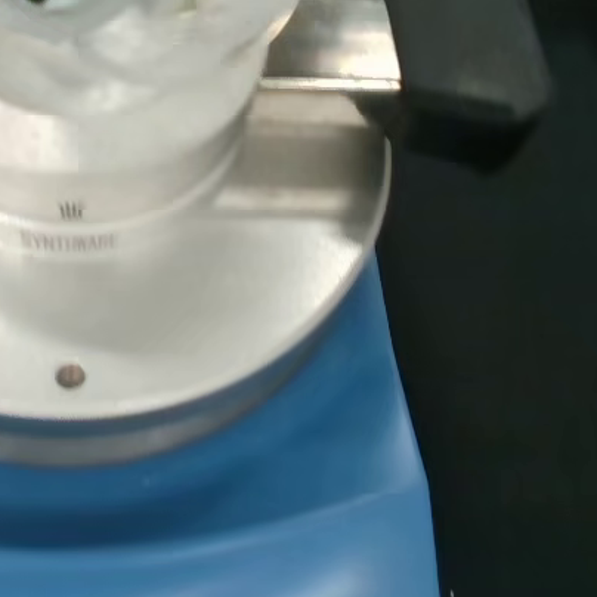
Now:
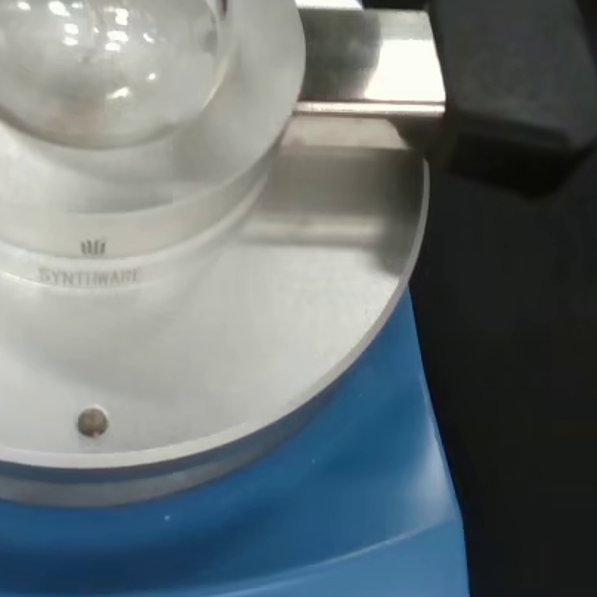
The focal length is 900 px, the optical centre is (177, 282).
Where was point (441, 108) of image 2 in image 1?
[396, 85]
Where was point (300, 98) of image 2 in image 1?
[264, 74]
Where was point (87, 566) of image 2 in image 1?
[68, 522]
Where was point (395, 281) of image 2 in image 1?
[359, 249]
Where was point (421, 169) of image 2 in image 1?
[383, 146]
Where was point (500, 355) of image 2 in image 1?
[472, 346]
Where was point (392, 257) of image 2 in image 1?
[356, 227]
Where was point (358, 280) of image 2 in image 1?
[324, 248]
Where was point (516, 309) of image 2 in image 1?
[488, 303]
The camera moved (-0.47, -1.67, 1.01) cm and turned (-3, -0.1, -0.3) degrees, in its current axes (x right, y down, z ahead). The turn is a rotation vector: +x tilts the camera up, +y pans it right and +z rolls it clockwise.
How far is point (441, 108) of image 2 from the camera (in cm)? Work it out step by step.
Same point in image 1: (396, 85)
Lens distortion: small
Without the rotation = (396, 85) rotated by (3, 0.1, 0.3) degrees = (402, 36)
Shift in y = 36 − 108 = -72 px
Pixels from centre = 36 − 282 = -246 px
Depth = (focal length × move down − pixels from centre × move ahead) / shift = (900 × (-1.67) − (-246) × 1.01) / (-72) = (-1503 − (-248.46)) / (-72) = -1254.54 / (-72) = 17.4 cm
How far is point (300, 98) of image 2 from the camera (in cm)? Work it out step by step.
Same point in image 1: (264, 74)
Lens distortion: small
Without the rotation = (264, 74) rotated by (3, 0.1, 0.3) degrees = (268, 24)
Shift in y = 24 − 98 = -74 px
Pixels from centre = 24 − 282 = -258 px
Depth = (focal length × move down − pixels from centre × move ahead) / shift = (900 × (-1.67) − (-258) × 1.01) / (-74) = (-1503 − (-260.58)) / (-74) = -1242.42 / (-74) = 16.8 cm
